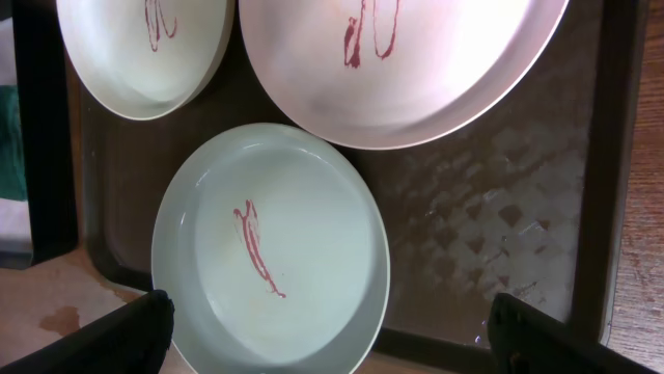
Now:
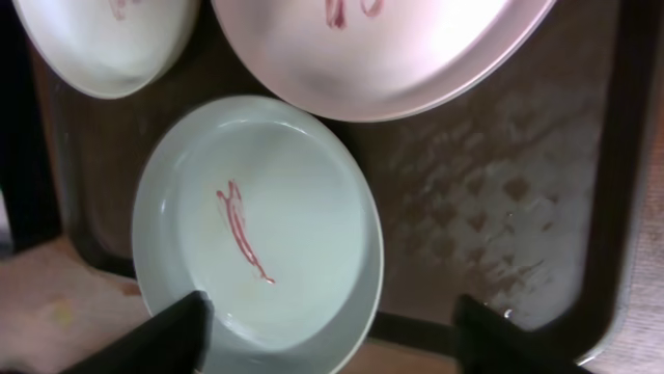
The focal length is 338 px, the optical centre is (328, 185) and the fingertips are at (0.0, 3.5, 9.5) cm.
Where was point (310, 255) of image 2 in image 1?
[320, 271]
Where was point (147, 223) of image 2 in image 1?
[166, 238]
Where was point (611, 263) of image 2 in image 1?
[597, 286]
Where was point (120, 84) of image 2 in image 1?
[149, 108]
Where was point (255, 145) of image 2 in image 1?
[272, 168]
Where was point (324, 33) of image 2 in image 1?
[341, 72]
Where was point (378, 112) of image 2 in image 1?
[388, 142]
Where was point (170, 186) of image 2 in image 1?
[190, 203]
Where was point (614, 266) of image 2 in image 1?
[600, 289]
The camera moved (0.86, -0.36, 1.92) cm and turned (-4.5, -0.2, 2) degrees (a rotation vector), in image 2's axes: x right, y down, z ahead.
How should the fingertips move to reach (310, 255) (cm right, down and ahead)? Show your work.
Match in image 1: (320, 271)
Lens distortion: small
Corrected for the turn = (320, 271) rotated by (4.5, 0.2, -2) degrees = (324, 243)
Shift in x = 324 − 310 = 14 px
Pixels from centre = 324 − 328 = -4 px
Depth = (focal length × move right − pixels from centre × move ahead) / shift = (338 × 0.86 − (-4) × 1.92) / 14 = (290.68 − (-7.68)) / 14 = 298.36 / 14 = 21.3 cm
Right of the camera = (x − centre x) × depth / focal length = (310 − 328) × 21.3 / 338 = -1.1 cm
Down from the camera = (y − centre y) × depth / focal length = (255 − 185) × 21.3 / 338 = 4.4 cm
Offset = (right, down, depth) − fingertips = (-1.1, 4.4, 21.3) − (0.0, 3.5, 9.5) = (-1.1, 0.9, 11.8) cm
Between the fingers? no
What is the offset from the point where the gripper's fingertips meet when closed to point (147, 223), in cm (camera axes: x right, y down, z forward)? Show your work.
Match in image 1: (166, 238)
Lens distortion: small
Corrected for the turn = (166, 238) rotated by (4.5, 0.2, -2) degrees = (170, 217)
Shift in x = 170 − 147 = 23 px
Pixels from centre = 170 − 328 = -158 px
Depth = (focal length × move right − pixels from centre × move ahead) / shift = (338 × 0.86 − (-158) × 1.92) / 23 = (290.68 − (-303.36)) / 23 = 594.04 / 23 = 25.8 cm
Right of the camera ≈ -14.0 cm
Down from the camera ≈ 2.9 cm
Offset = (right, down, depth) − fingertips = (-14.0, 2.9, 25.8) − (0.0, 3.5, 9.5) = (-14.0, -0.6, 16.3) cm
Between the fingers? no
